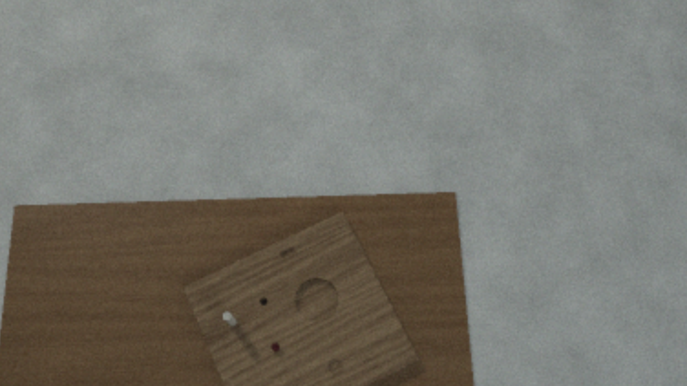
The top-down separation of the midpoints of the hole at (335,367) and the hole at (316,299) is 55 millimetres.
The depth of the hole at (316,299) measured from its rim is 6 millimetres.
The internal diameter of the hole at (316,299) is 35 millimetres.
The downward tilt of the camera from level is 73°.
